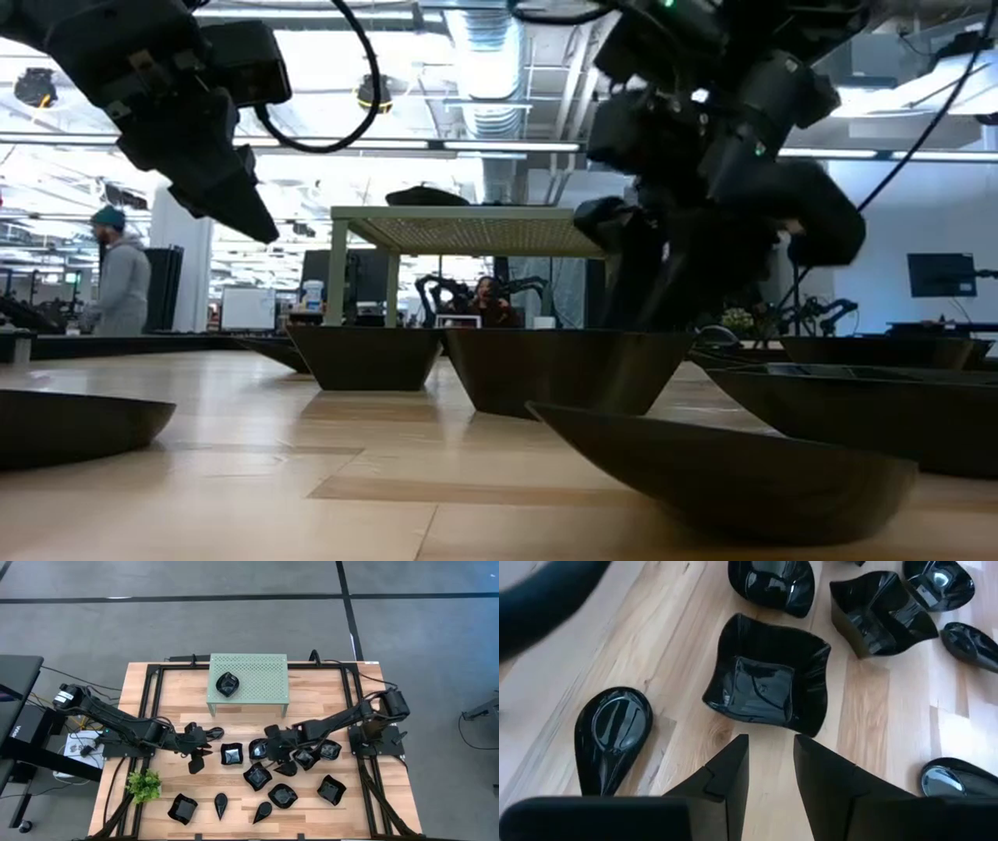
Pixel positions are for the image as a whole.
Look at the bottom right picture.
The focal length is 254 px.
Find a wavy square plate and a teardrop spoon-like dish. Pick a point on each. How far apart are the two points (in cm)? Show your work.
Wavy square plate: at (767, 677), depth ≈ 22.4 cm
Teardrop spoon-like dish: at (610, 729), depth ≈ 17.7 cm
Difference across the image ≈ 12.1 cm
Depth difference = 22.4 - 17.7 = 4.7 cm
Straight-line distance = sqrt(difference across the image^2 + depth difference^2) = sqrt(12.1^2 + 4.7^2) = 13.0 cm
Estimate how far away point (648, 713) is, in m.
0.19
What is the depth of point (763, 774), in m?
0.20
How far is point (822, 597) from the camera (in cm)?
27.5
